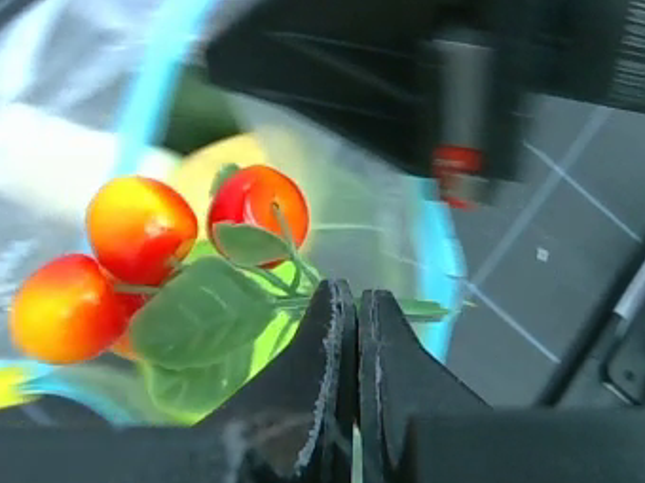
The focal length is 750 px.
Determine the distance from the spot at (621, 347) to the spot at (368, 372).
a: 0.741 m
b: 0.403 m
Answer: b
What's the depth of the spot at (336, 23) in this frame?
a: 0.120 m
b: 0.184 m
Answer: b
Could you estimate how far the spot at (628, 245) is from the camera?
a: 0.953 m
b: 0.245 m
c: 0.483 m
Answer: c
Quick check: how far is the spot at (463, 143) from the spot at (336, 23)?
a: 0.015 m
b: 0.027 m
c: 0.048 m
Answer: c
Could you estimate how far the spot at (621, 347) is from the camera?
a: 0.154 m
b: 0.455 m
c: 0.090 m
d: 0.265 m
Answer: b
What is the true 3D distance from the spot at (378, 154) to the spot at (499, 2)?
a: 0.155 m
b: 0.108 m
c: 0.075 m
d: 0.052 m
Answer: c
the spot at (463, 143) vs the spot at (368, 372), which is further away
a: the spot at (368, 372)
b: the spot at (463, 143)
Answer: b
